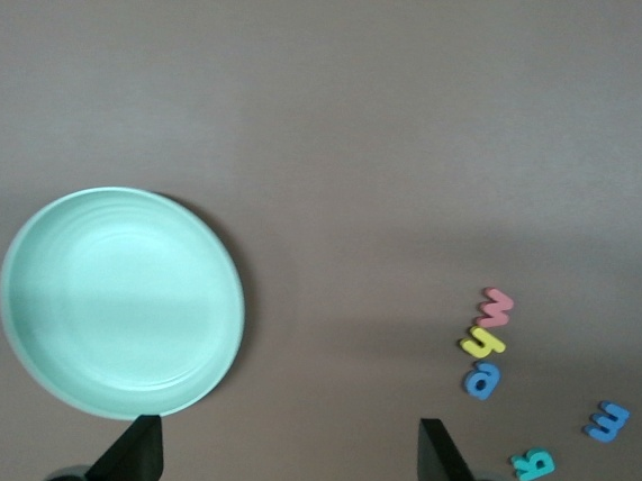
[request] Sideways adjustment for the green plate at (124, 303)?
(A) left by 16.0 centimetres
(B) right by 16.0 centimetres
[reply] A
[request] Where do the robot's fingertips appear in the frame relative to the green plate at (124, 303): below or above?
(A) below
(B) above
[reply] A
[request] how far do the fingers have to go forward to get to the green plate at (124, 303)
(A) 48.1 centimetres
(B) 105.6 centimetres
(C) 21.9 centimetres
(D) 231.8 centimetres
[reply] C
